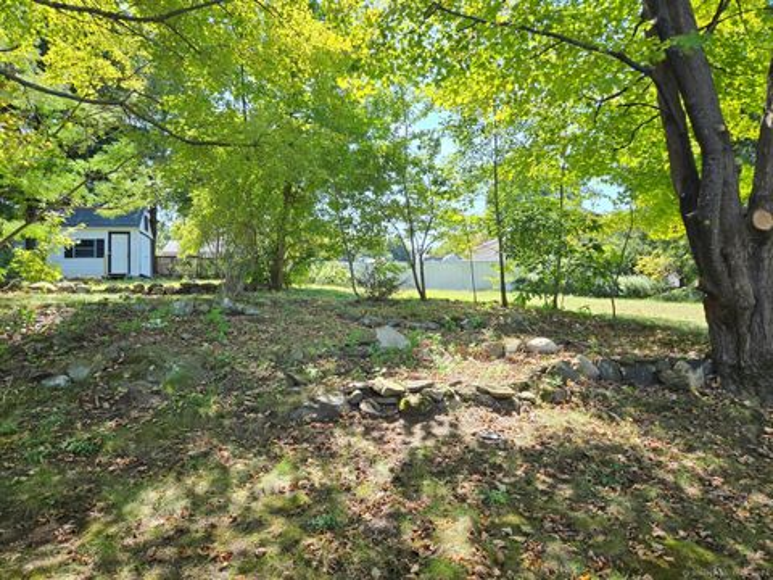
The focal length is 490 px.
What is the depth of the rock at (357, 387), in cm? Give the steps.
Edges: (342, 388), (372, 387)
Actual size ≈ 26.1 cm
Size in the image = √((372 − 342)² + (388 − 387)²) = 30 px
Depth = focal length × actual size / size in the image = 490 × 26.1 / 30 = 426.3 cm
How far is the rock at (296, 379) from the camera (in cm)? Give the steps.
Edges: (284, 372), (307, 385)
Actual size ≈ 24.4 cm
Size in the image = √((307 − 284)² + (385 − 372)²) = 26 px
Depth = focal length × actual size / size in the image = 490 × 24.4 / 26 = 459.8 cm
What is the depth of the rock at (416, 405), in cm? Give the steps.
Edges: (398, 404), (434, 404)
Actual size ≈ 30.0 cm
Size in the image = 434 − 398 = 36 px
Depth = focal length × actual size / size in the image = 490 × 30.0 / 36 = 408.3 cm
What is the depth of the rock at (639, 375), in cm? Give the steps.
Edges: (623, 374), (656, 374)
Actual size ≈ 36.1 cm
Size in the image = 656 − 623 = 33 px
Depth = focal length × actual size / size in the image = 490 × 36.1 / 33 = 536.0 cm
